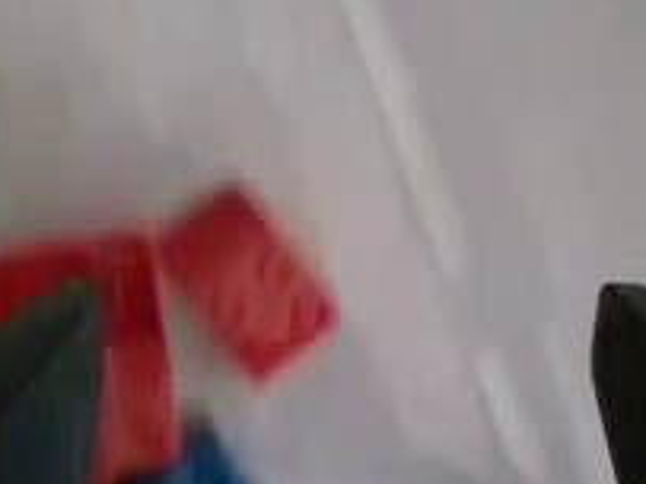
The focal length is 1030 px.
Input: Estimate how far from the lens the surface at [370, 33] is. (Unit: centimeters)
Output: 30.6 centimeters.
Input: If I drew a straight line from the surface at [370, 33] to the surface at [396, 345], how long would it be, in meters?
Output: 0.094 meters.
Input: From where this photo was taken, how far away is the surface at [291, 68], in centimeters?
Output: 30.0 centimeters.
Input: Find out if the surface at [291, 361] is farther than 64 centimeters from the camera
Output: No.
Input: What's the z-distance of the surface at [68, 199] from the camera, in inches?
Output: 11.3 inches.
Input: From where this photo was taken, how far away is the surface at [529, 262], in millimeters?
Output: 329 millimeters.
